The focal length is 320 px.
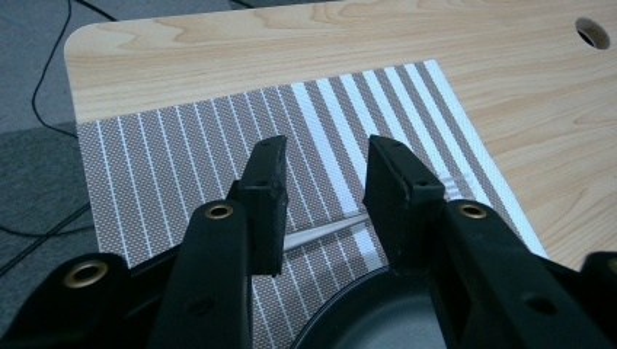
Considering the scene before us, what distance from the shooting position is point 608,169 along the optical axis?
305mm

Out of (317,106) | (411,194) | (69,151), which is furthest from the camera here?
(69,151)

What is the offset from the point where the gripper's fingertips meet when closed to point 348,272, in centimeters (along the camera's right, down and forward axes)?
(2.2, 7.0, 10.4)

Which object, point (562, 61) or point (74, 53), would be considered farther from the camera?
point (562, 61)

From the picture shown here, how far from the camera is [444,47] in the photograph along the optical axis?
0.31 meters

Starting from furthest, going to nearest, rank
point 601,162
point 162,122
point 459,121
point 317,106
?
point 601,162
point 459,121
point 317,106
point 162,122

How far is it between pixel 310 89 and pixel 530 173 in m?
0.21

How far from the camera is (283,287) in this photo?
199 mm

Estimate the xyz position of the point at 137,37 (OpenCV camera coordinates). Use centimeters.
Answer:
(-13.1, -10.6, 24.0)

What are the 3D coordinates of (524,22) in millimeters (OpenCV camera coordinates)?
(248, -175, 359)

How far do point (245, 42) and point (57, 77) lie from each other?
910 millimetres

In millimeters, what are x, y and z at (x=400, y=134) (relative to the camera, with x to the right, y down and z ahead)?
(77, -34, 263)

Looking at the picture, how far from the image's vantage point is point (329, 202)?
22.7 centimetres

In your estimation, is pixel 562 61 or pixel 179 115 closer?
pixel 179 115

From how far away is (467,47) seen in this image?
1.056 feet

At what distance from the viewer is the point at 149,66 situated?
234 mm

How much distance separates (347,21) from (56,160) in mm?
851

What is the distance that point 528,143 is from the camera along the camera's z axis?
0.962 ft

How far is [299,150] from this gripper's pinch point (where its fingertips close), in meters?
0.13

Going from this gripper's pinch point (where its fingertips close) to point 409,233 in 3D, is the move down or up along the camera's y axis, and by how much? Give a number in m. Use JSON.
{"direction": "down", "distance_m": 0.020}

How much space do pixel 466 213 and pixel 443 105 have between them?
23.8cm

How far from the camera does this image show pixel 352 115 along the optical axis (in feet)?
0.85

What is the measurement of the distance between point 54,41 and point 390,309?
3.836 ft

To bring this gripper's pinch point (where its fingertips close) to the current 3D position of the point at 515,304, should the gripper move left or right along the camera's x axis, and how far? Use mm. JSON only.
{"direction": "right", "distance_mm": 28}

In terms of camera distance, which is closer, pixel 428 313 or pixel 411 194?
pixel 411 194

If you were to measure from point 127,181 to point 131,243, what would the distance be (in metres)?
0.04

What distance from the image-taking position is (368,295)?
0.19m
